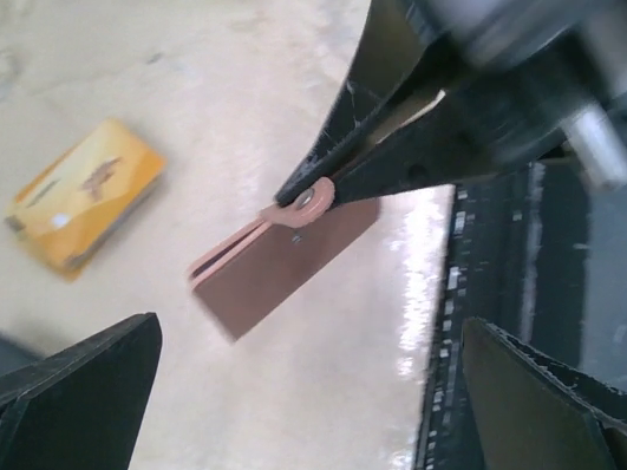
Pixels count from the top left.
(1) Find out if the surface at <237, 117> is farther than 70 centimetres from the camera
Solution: No
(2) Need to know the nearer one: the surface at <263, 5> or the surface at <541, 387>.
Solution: The surface at <541, 387>
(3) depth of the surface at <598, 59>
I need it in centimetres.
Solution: 10.9 centimetres
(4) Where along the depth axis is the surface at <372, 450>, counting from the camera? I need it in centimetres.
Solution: 35.6 centimetres
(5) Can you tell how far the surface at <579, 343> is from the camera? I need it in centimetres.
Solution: 38.2 centimetres
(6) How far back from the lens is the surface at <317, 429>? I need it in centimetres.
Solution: 35.6 centimetres
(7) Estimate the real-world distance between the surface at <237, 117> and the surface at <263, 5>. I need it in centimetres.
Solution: 10.5 centimetres
